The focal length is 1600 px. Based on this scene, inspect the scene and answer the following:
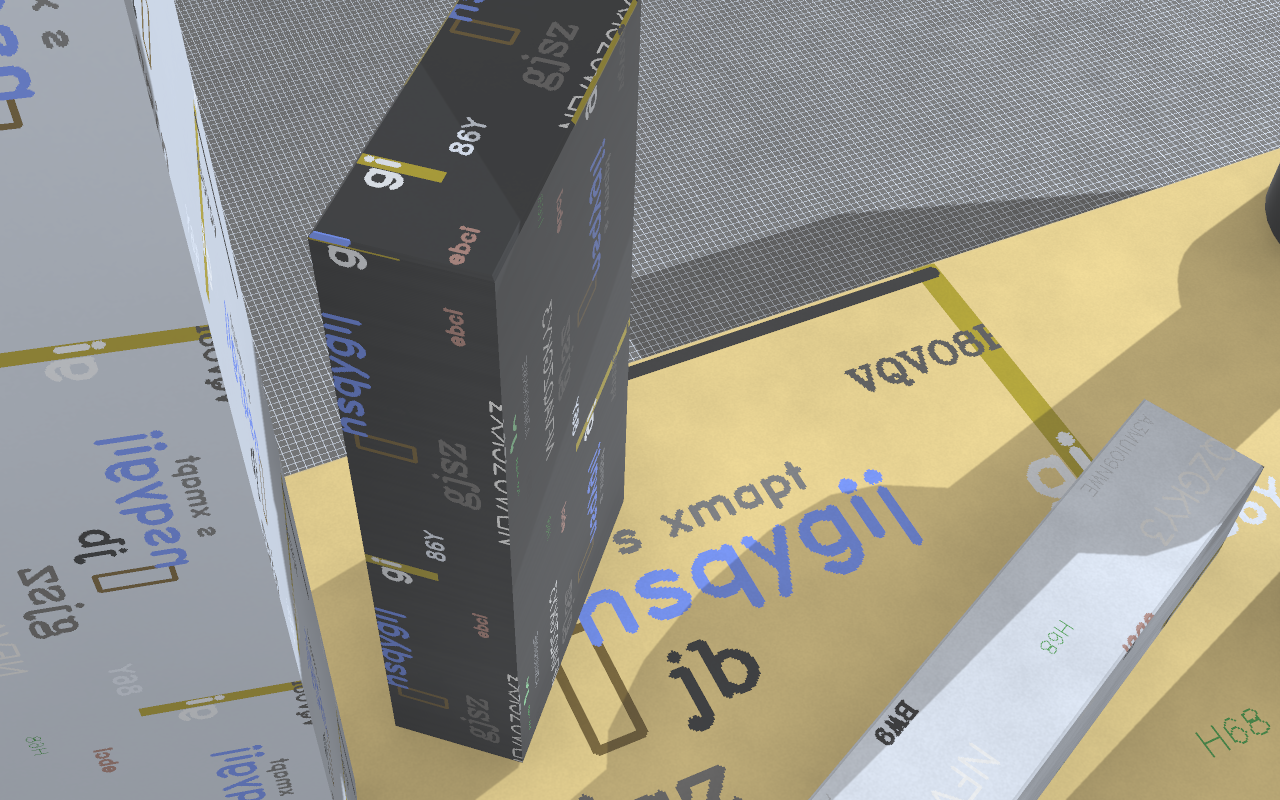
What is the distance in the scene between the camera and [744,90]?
197.8 cm

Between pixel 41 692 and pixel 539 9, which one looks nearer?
pixel 41 692

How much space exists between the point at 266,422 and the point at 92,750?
66 millimetres

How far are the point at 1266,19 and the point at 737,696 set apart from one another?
1.932m

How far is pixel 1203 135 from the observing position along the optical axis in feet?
6.391

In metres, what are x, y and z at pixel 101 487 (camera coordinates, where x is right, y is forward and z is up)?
(-0.078, 0.232, -0.013)

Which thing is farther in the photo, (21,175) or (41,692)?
(41,692)

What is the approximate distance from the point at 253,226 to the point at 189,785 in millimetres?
1561

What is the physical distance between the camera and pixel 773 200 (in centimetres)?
185.1

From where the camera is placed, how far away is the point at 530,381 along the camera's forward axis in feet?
1.088

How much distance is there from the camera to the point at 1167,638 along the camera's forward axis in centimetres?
45.9

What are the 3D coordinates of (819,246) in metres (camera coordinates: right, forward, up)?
(0.202, 1.804, 0.173)

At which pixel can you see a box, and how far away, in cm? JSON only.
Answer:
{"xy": [488, 352], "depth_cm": 30.3}

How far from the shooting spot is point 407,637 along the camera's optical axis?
39.5 centimetres

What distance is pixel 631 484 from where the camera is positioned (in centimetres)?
48.9

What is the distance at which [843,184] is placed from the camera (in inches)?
73.70

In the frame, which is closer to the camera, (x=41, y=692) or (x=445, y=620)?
(x=41, y=692)

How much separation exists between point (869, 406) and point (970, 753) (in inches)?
5.98
